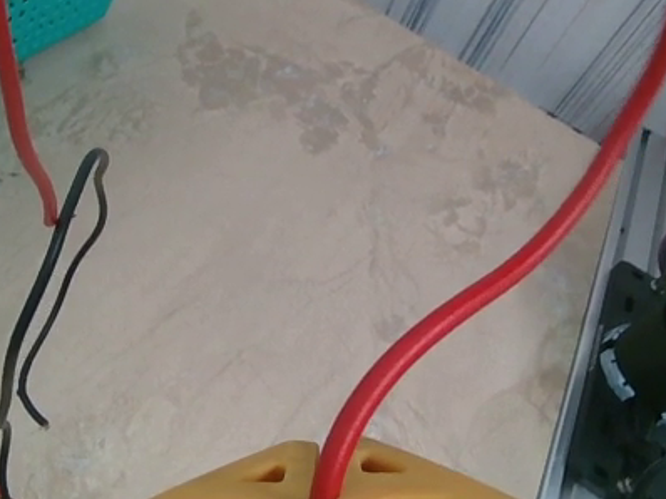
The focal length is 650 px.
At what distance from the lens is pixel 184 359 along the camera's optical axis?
364 millimetres

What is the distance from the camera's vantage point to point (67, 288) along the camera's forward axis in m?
0.364

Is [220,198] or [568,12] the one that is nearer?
[220,198]

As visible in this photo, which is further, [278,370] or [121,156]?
[121,156]

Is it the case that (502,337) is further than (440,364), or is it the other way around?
(502,337)

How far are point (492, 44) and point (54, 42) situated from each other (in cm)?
43.5

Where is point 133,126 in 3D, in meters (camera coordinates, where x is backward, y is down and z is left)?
(-0.447, -0.086, 0.139)

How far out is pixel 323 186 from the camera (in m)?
0.475

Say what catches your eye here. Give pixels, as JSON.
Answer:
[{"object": "glossy red cable", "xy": [487, 290]}, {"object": "kinked black cable", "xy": [44, 275]}]

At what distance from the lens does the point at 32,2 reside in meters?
0.386

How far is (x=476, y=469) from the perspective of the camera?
1.270 feet

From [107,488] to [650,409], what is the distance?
0.340m

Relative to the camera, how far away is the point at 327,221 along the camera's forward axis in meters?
0.457

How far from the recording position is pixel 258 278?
0.411 m

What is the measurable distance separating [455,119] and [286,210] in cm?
20.6

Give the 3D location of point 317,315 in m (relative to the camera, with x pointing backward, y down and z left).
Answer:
(-0.410, 0.041, 0.010)

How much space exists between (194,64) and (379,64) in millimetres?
171

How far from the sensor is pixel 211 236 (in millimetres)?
417
